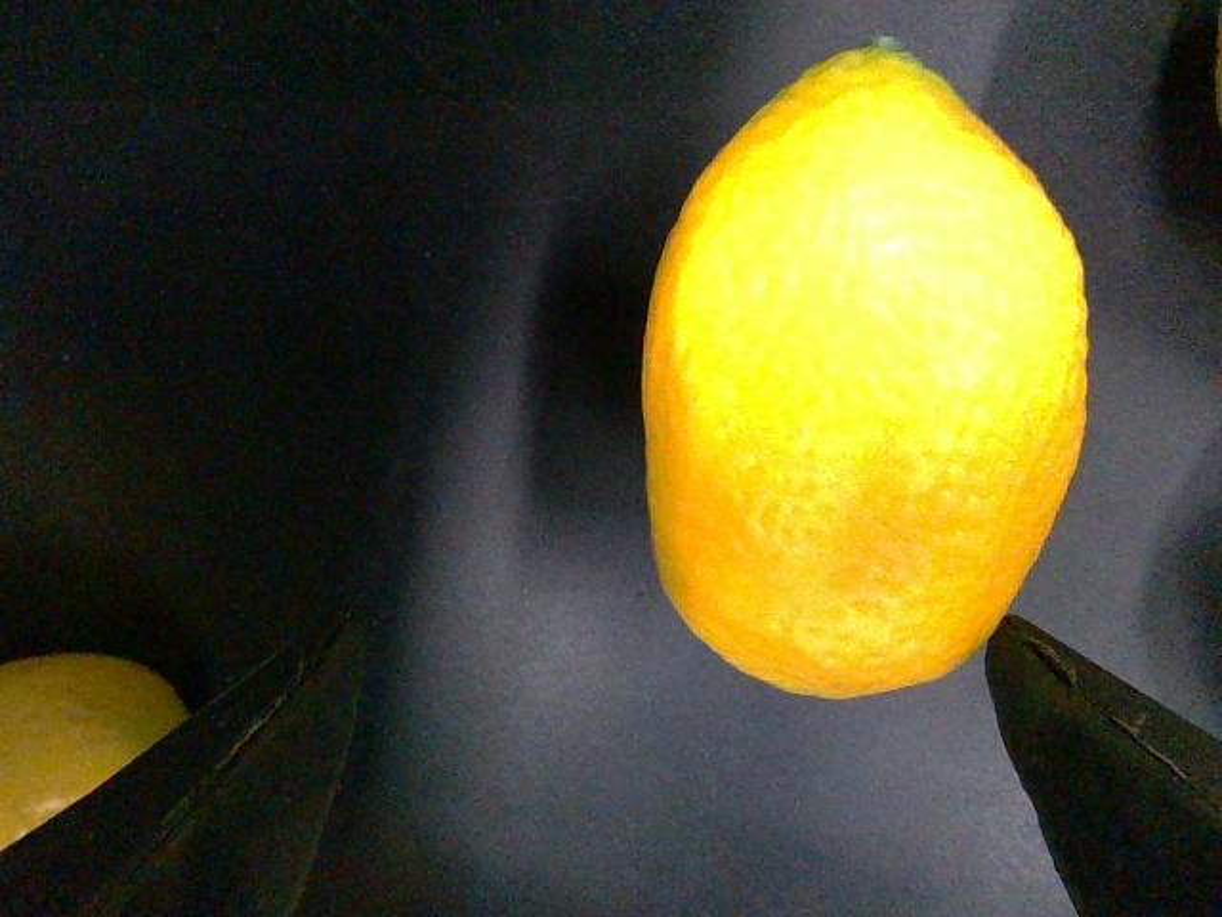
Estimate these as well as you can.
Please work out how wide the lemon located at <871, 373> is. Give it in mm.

50 millimetres.

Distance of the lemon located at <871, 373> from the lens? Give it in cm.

8.0 centimetres.

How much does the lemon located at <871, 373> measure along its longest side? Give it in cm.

7.7 centimetres.

